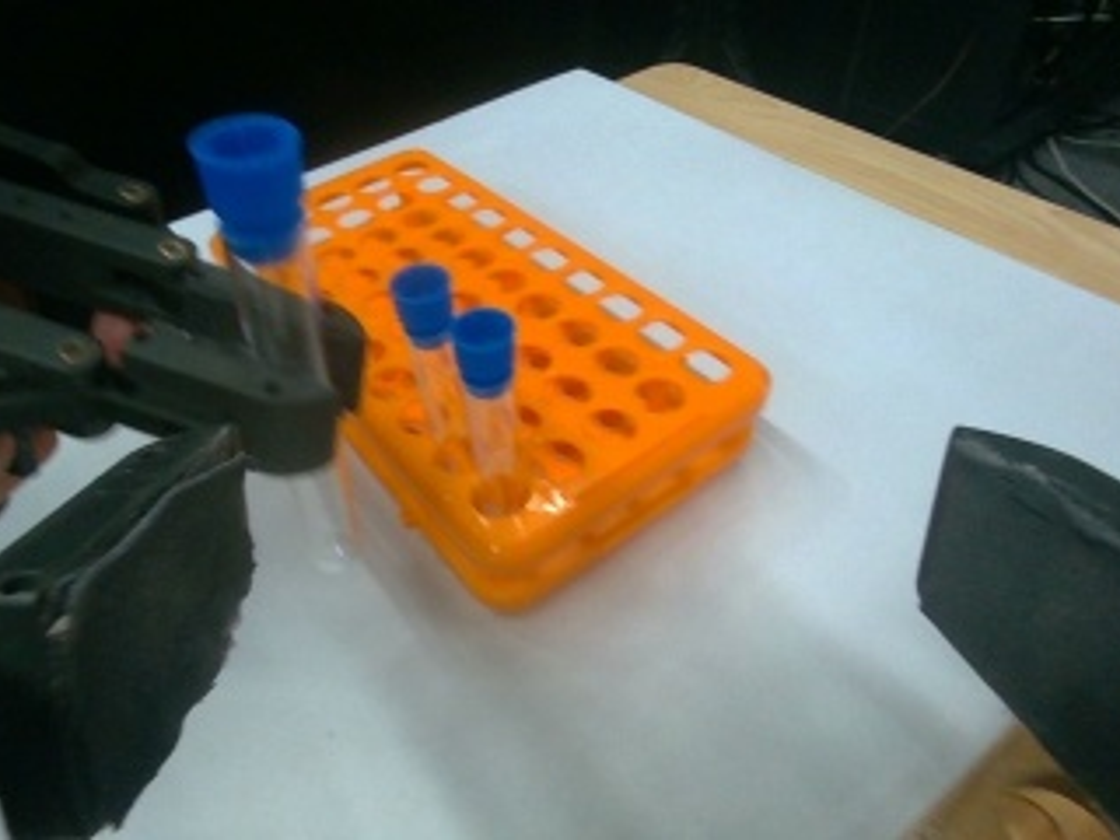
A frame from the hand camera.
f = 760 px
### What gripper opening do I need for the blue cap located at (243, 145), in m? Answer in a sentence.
Edge to edge, the blue cap located at (243, 145) spans 0.014 meters.

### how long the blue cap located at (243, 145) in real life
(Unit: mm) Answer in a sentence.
The actual length of the blue cap located at (243, 145) is close to 23 millimeters.

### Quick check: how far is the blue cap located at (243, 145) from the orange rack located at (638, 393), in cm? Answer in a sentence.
The 3D distance between the blue cap located at (243, 145) and the orange rack located at (638, 393) comes to 17.5 centimeters.

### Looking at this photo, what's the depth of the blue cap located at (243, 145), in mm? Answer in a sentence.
The blue cap located at (243, 145) lies at roughly 117 millimeters from the camera.

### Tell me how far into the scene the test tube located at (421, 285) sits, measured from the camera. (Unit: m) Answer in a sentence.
The test tube located at (421, 285) is at a depth of 0.198 meters.

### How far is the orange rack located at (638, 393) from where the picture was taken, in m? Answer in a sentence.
The camera is separated from the orange rack located at (638, 393) by 0.266 meters.

